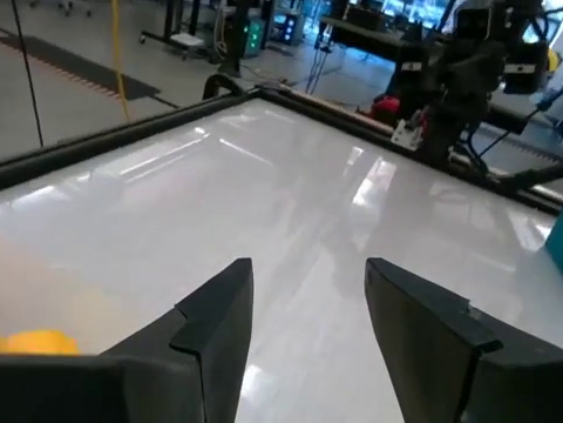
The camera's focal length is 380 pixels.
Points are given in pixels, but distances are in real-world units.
Now find how far the point at column 51, row 348 is from the point at column 162, row 34.
Answer:
around 4.936 meters
how far the point at column 96, row 154 from the point at column 413, row 350
Answer:
around 0.434 meters
depth from camera for the point at column 413, row 350
Answer:
around 0.079 meters
Identify whichever of the point at column 352, row 401 and the point at column 51, row 348 lies farther from the camera.
Answer:
the point at column 352, row 401
How far does the point at column 96, row 154 lie from the point of view of this shot?
Answer:
around 0.429 meters
How far away does the point at column 497, row 212 sit from the point where this was shot?
Answer:
around 0.602 meters
